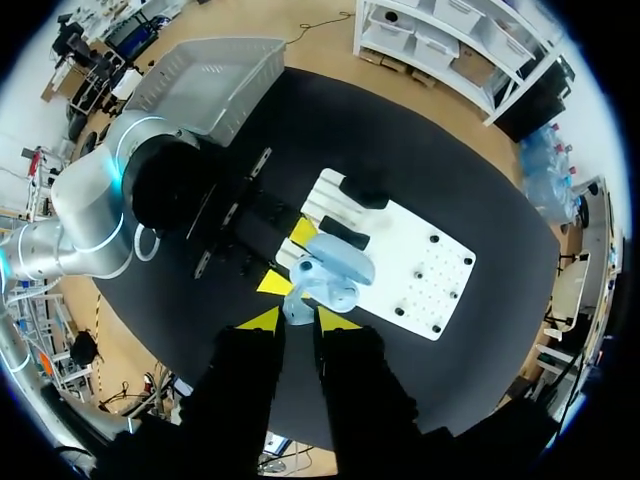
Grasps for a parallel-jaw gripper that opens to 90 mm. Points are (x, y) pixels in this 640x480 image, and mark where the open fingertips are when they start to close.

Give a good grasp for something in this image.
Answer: [[354, 212], [367, 184]]

